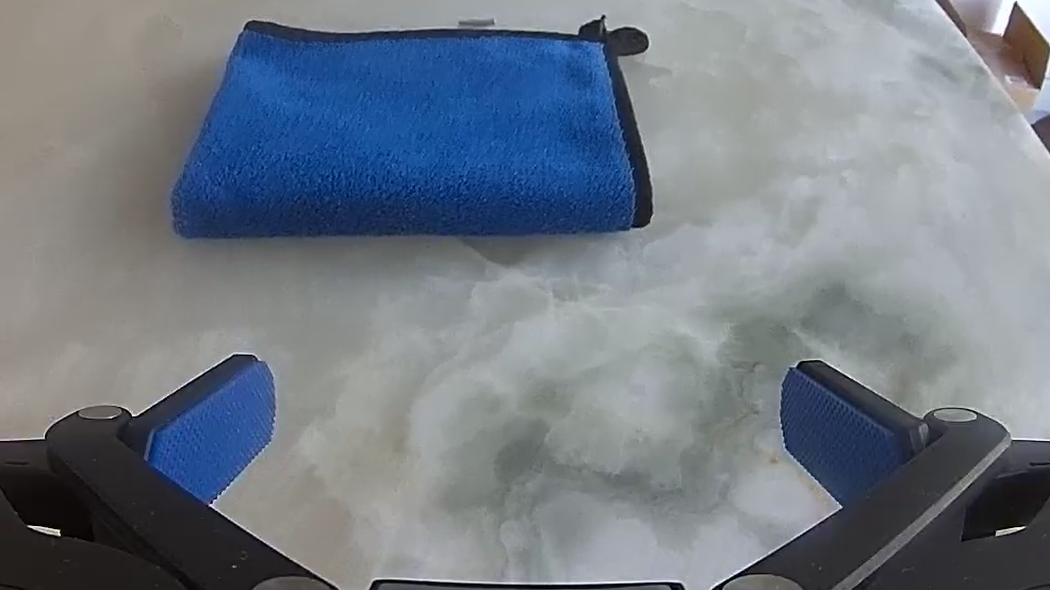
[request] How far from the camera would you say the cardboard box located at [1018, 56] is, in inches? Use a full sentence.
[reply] The camera is separated from the cardboard box located at [1018, 56] by 54.0 in.
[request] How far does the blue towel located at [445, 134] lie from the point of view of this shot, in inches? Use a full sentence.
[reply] The picture puts the blue towel located at [445, 134] at a depth of 13.5 in.
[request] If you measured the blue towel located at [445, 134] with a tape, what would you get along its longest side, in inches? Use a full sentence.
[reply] The longest side of the blue towel located at [445, 134] is approximately 7.6 in.
